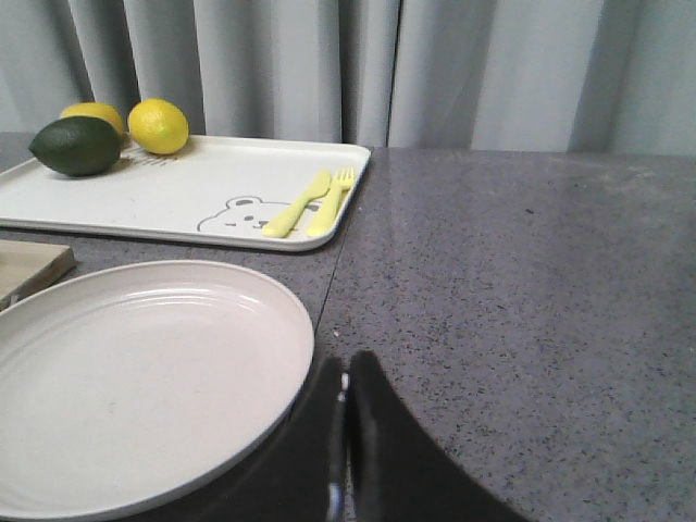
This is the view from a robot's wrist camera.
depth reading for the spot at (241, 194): 551 millimeters
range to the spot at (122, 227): 459 millimeters
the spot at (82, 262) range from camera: 436 millimeters
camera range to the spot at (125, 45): 728 millimeters
